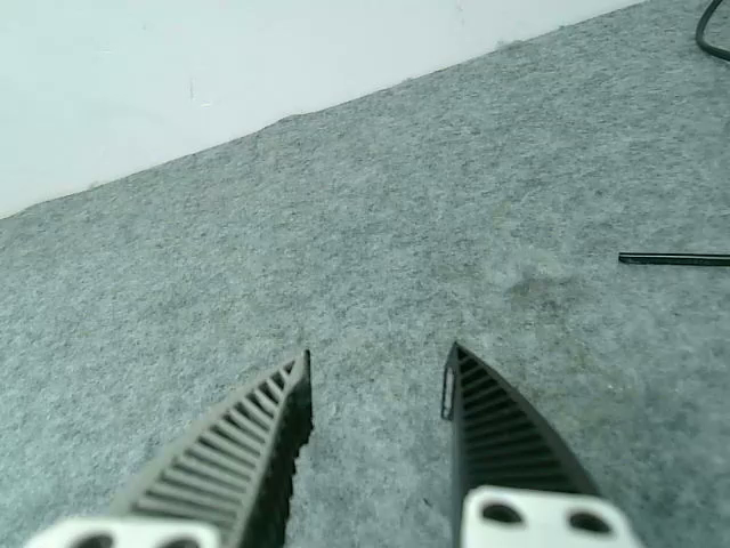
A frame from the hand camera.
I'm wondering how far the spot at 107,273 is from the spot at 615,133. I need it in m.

0.348 metres

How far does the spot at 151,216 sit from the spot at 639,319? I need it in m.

0.349 metres

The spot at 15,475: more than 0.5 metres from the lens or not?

no

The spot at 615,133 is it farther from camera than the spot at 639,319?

yes

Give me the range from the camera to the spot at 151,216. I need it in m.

0.409 metres

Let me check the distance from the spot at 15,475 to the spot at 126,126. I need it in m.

0.292 metres

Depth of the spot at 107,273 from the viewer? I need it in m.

0.371 metres

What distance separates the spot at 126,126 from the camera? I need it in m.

0.443 metres

